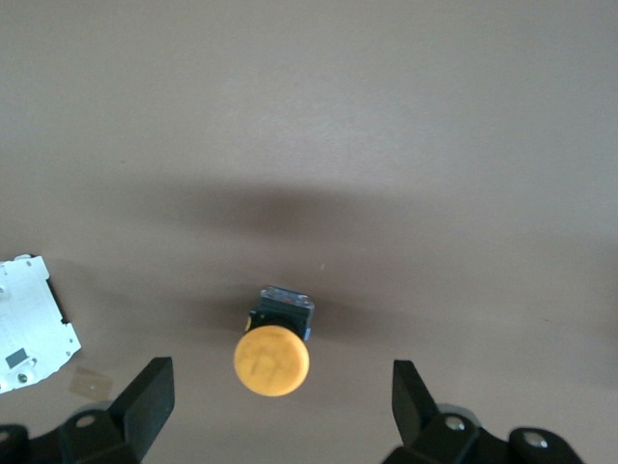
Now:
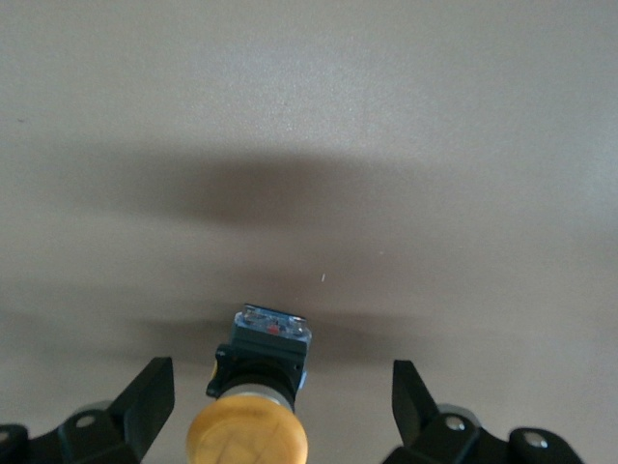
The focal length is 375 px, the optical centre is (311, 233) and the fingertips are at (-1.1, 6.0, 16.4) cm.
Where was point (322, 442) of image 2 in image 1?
[320, 385]
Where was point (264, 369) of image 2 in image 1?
[281, 320]
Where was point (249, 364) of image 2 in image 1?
[272, 318]
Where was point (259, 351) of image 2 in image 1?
[278, 311]
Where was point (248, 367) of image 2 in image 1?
[271, 319]
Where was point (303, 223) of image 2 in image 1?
[309, 231]
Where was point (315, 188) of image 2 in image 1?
[318, 207]
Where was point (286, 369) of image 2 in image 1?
[296, 322]
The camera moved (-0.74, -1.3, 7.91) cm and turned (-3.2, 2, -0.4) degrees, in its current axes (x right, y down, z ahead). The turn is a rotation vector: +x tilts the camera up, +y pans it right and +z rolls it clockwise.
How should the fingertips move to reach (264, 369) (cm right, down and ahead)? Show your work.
In image 1: (281, 320)
Lens distortion: small
Corrected for the turn = (281, 320) rotated by (3.2, -2, 0.4) degrees = (268, 298)
Parallax in y = 298 - 369 = -71 px
Pixels from centre = 298 - 233 = 65 px
Depth = (focal length × move down - pixels from centre × move ahead) / parallax = (375 × (-1.3) - 65 × 7.91) / (-71) = (-487.5 - 514.15) / (-71) = -1001.65 / (-71) = 14.1 cm
Right of the camera = (x - centre x) × depth / focal length = (264 - 311) × 14.1 / 375 = -1.8 cm
Down from the camera = (y - centre y) × depth / focal length = (369 - 233) × 14.1 / 375 = 5.1 cm
Offset = (right, down, depth) - fingertips = (-1.8, 5.1, 14.1) - (-1.1, 6.0, 16.4) = (-0.7, -0.9, -2.3) cm
Would closing now pinch that exact spot? maybe
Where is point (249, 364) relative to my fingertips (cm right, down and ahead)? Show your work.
In image 1: (272, 318)
Lens distortion: small
Corrected for the turn = (272, 318) rotated by (3.2, -2, 0.4) degrees = (259, 296)
Parallax in y = 296 - 364 = -68 px
Pixels from centre = 296 - 233 = 63 px
Depth = (focal length × move down - pixels from centre × move ahead) / parallax = (375 × (-1.3) - 63 × 7.91) / (-68) = (-487.5 - 498.33) / (-68) = -985.83 / (-68) = 14.5 cm
Right of the camera = (x - centre x) × depth / focal length = (249 - 311) × 14.5 / 375 = -2.4 cm
Down from the camera = (y - centre y) × depth / focal length = (364 - 233) × 14.5 / 375 = 5.1 cm
Offset = (right, down, depth) - fingertips = (-2.4, 5.1, 14.5) - (-1.1, 6.0, 16.4) = (-1.3, -0.9, -1.9) cm
Would closing now pinch that exact spot? maybe
